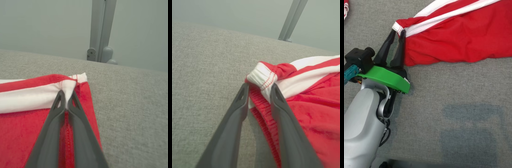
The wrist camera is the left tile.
- Estimate the real-world distance between the surface at (64,73) and the metal post at (103,30). Roughly is fine. Answer in a sentence.
- Going straight from the surface at (64,73) to the metal post at (103,30) covers 33 cm.
- Can you see whether the metal post at (103,30) or the surface at (24,122) is farther from the camera? Answer in a sentence.
- Comparing the surface at (24,122) and the metal post at (103,30), the more distant object is the metal post at (103,30).
- Is the surface at (64,73) at less than 31 cm from the camera?
- yes
- What is the distance between the camera and the surface at (105,110)? Roughly is fine. Answer in a sentence.
- In camera coordinates, the surface at (105,110) has a depth of 12 cm.
- depth check: the surface at (20,86) vs the surface at (151,79), which is farther
Answer in a sentence.
- Comparing the surface at (20,86) with the surface at (151,79), the object at greater depth is the surface at (151,79).
- The surface at (6,102) vs the surface at (153,33), which is nearer the lens? Answer in a sentence.
- In the comparison between the surface at (6,102) and the surface at (153,33), the closer to the camera is the surface at (6,102).
- Roughly how far is the surface at (20,86) from the surface at (105,110) in the actual scene? Roughly is fine. Answer in a sentence.
- The segment joining the surface at (20,86) and the surface at (105,110) has a length of 10 cm.
